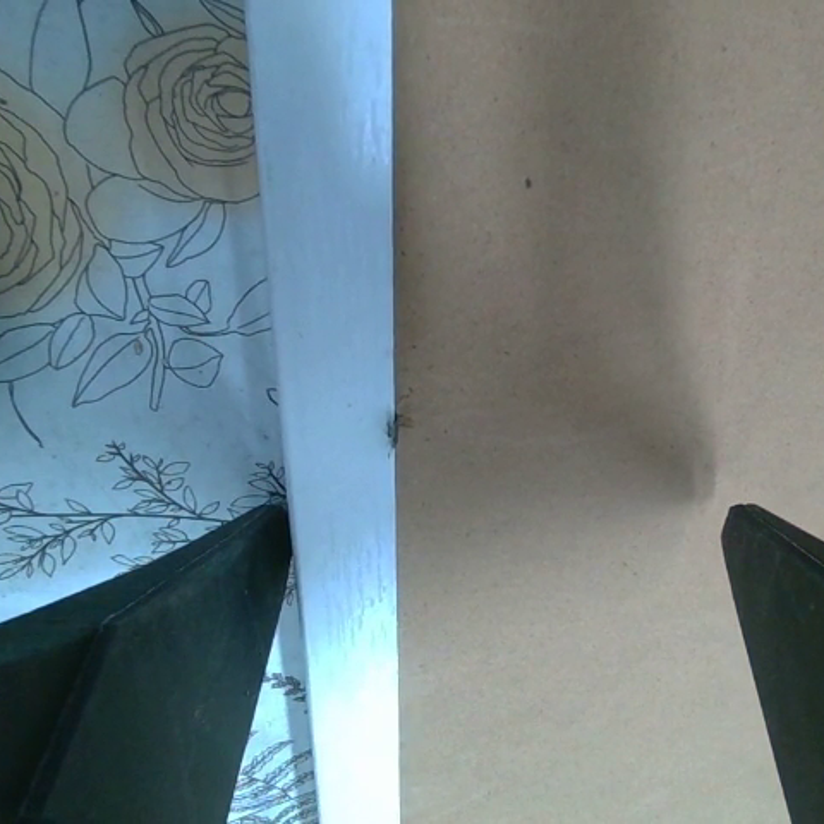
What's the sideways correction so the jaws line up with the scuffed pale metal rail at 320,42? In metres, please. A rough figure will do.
0.03 metres left

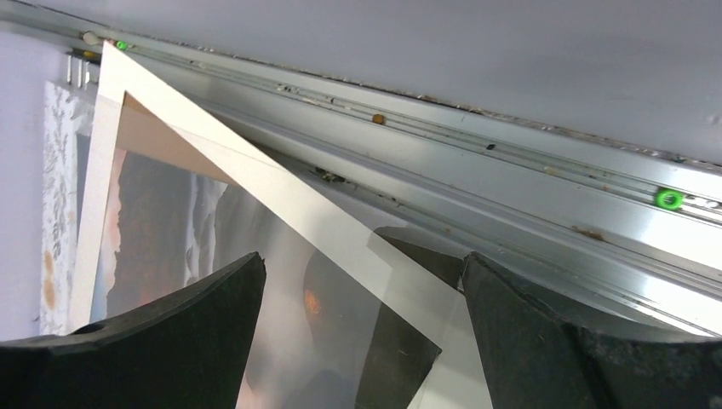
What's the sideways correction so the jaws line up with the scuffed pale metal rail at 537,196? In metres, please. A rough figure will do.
0.08 metres right

